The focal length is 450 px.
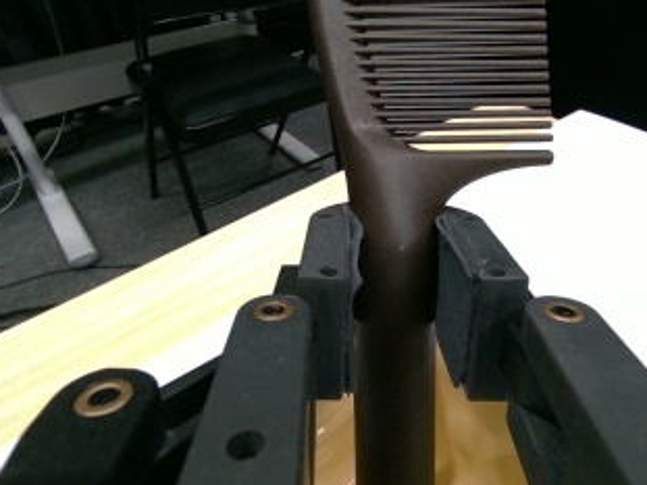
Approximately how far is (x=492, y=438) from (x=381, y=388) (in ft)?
0.240

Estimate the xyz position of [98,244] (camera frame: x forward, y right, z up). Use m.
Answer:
(1.276, -0.608, -0.006)

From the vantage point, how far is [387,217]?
0.326ft

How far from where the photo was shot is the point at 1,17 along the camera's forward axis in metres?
1.320

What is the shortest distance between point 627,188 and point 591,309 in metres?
0.369

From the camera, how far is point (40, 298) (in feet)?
3.749

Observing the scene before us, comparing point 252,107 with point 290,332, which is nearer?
point 290,332

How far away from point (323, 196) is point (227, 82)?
0.778 meters

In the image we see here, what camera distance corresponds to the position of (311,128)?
5.745ft

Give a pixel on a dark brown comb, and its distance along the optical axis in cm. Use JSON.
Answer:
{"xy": [410, 202], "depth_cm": 9.9}

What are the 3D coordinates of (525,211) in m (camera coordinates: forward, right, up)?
(0.344, 0.160, 0.025)

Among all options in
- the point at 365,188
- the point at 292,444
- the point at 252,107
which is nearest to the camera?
the point at 292,444

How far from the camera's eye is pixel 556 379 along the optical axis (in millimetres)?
60

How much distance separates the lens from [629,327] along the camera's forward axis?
0.850ft

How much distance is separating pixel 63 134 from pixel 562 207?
1726 millimetres

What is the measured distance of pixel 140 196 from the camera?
143.6 centimetres

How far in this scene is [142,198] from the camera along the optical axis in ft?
4.691

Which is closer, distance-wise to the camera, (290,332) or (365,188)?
(290,332)
